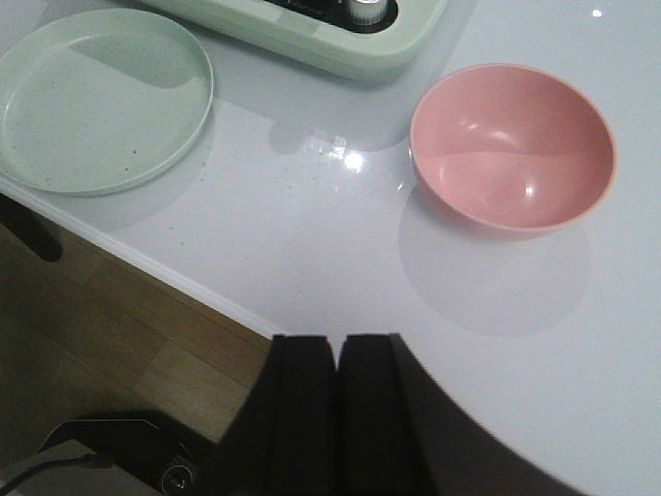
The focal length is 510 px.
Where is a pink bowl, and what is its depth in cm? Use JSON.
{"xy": [512, 149], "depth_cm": 38.5}
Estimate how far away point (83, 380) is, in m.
1.103
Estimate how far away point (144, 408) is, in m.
1.076
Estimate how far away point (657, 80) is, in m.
0.435
